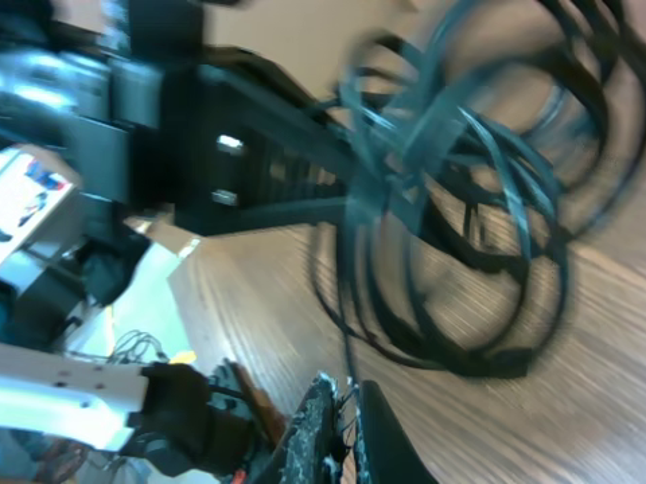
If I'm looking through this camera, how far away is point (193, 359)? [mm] 710 mm or so.
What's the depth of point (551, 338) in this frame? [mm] Close to 367 mm.
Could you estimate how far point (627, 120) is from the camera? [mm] It's about 439 mm away.
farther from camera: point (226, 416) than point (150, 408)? yep
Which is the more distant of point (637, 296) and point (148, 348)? The more distant is point (148, 348).
